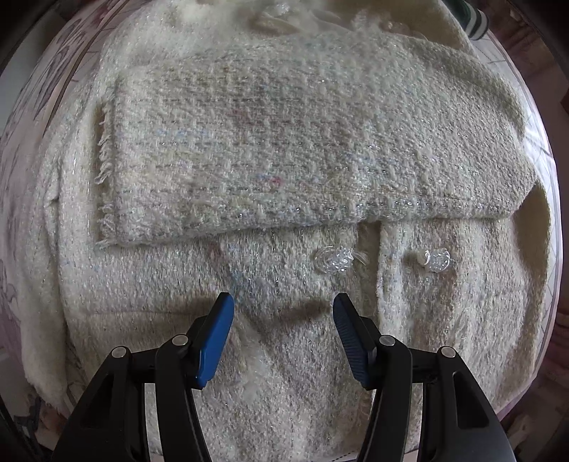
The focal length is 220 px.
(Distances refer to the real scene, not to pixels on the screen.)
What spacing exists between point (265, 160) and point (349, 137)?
0.213 ft

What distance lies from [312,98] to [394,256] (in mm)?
136

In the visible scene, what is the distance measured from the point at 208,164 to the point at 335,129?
9.5 cm

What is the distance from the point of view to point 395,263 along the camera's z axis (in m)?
0.144

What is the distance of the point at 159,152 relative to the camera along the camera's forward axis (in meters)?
0.138

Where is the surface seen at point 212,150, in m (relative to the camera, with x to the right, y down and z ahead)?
(-0.048, -0.064, 0.142)

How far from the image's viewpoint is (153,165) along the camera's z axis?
5.44 inches

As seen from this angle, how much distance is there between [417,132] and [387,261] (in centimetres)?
11.6

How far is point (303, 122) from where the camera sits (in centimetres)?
14.4

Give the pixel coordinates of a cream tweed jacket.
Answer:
[284,170]

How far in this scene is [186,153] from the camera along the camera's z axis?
0.140m

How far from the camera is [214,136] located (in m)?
0.142

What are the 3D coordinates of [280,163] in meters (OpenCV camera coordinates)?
(0.000, -0.052, 0.143)

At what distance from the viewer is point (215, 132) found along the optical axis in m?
0.142

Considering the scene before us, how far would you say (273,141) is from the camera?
0.143 m
